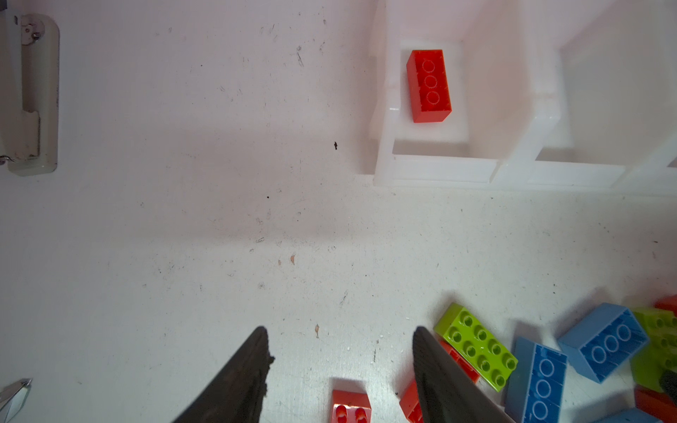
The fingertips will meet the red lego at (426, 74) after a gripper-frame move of 8.9 centimeters to the right, 9.2 centimeters up and 20.5 centimeters forward.
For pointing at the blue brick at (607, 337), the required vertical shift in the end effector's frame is down.
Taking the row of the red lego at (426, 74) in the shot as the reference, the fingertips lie below it.
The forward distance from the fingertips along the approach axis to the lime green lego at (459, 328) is 7.8 centimeters.
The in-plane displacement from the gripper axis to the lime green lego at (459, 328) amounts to 10.5 centimeters to the right and 9.3 centimeters down.
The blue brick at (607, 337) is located 27.5 centimeters from the end effector's fingertips.
